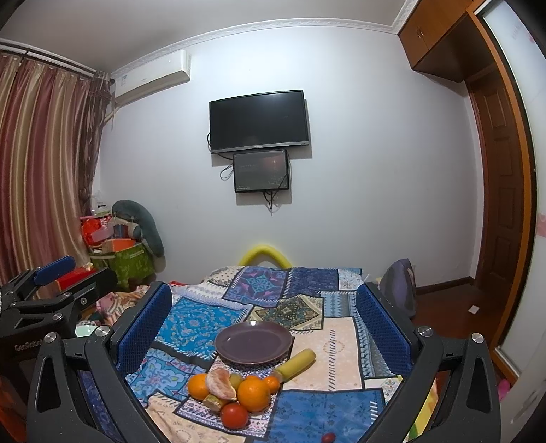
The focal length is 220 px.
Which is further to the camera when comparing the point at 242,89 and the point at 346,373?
the point at 242,89

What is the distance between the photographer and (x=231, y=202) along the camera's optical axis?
5.285 ft

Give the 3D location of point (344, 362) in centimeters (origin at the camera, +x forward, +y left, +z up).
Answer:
(39.9, -16.5, -31.5)

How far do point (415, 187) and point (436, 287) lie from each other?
0.96 metres

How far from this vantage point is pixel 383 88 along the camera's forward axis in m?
1.35

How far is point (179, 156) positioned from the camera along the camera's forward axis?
1.60m

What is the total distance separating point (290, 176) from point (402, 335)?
4.980ft

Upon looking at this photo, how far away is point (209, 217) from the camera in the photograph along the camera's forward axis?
5.388 feet

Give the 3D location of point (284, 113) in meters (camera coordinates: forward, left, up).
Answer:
(1.415, -0.088, 0.769)

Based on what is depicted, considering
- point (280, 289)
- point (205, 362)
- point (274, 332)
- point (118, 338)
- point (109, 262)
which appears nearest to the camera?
point (118, 338)

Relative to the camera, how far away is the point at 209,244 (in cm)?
167.1

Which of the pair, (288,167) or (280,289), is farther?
(288,167)

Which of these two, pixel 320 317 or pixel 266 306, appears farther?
pixel 266 306

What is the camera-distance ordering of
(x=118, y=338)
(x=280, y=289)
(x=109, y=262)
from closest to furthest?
1. (x=118, y=338)
2. (x=280, y=289)
3. (x=109, y=262)

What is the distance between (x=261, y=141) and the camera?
1.46m

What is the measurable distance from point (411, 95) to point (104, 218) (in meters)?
2.91

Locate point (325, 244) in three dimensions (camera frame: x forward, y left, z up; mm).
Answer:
(1582, -387, -167)

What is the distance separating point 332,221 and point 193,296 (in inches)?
44.63

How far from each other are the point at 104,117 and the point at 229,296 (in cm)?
225.5

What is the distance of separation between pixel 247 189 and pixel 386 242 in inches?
44.25

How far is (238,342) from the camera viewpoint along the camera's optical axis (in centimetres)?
48.9

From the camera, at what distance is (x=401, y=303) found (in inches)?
49.64

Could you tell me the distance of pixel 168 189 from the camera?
164.5 cm
